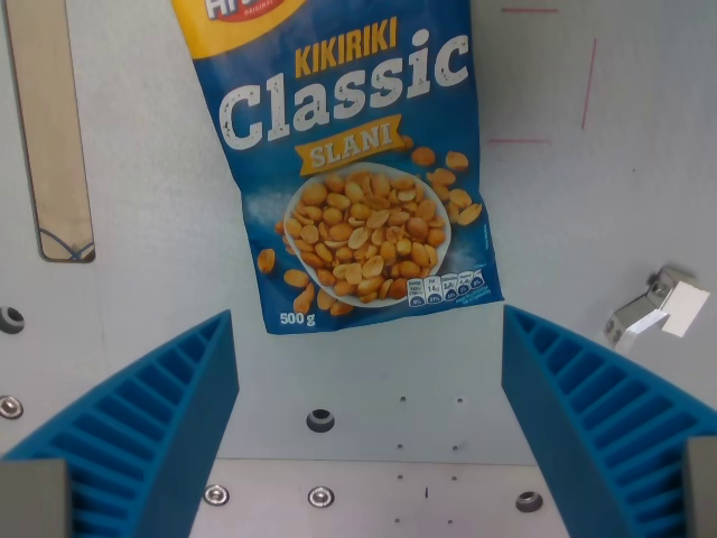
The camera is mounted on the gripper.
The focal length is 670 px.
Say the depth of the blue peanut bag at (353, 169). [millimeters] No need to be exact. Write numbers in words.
three hundred eighty-three millimetres
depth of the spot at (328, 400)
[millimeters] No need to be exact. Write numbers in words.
five hundred fourteen millimetres
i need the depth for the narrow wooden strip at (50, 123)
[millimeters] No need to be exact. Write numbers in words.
four hundred nineteen millimetres
